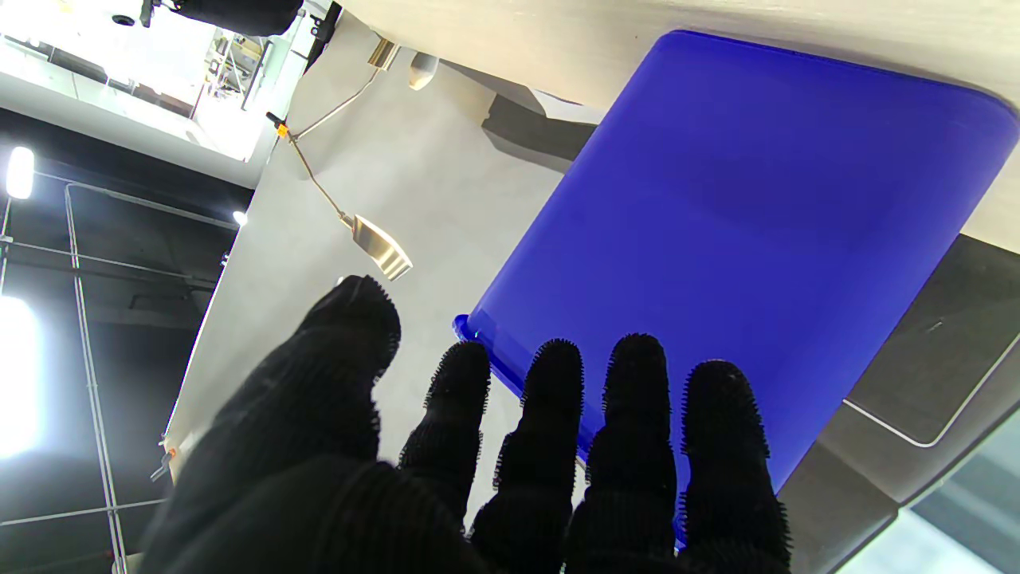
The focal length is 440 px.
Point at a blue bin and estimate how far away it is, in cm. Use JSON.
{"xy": [755, 212], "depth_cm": 22.8}
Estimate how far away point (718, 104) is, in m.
0.248
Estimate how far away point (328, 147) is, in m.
0.921
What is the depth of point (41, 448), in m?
2.279
